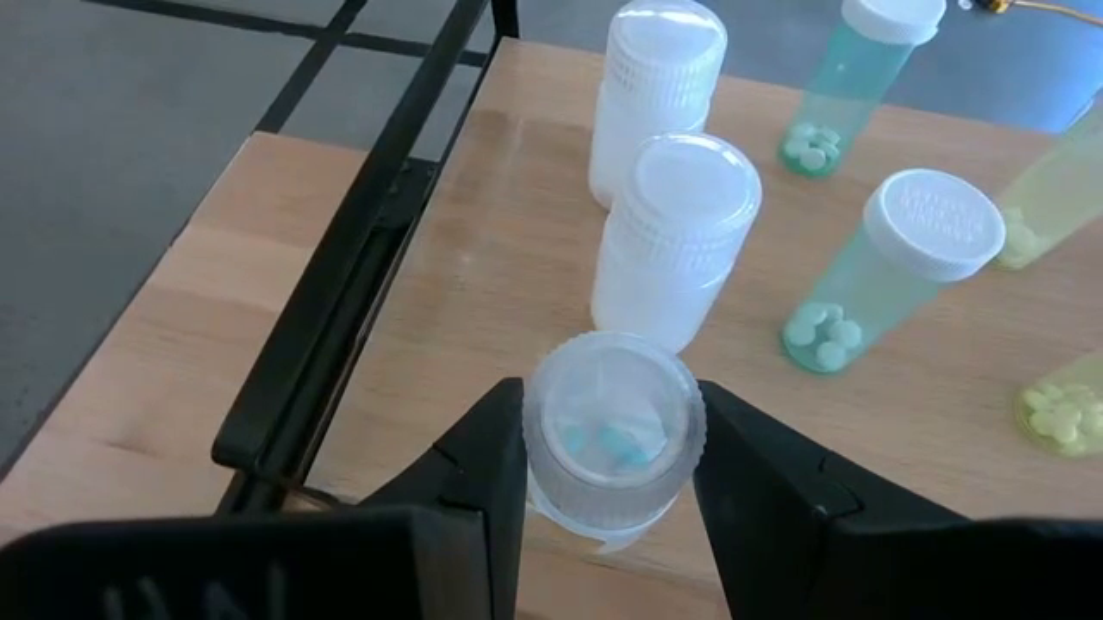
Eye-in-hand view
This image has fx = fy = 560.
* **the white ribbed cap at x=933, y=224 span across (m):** 0.026
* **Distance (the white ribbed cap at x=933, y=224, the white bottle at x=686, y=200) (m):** 0.052
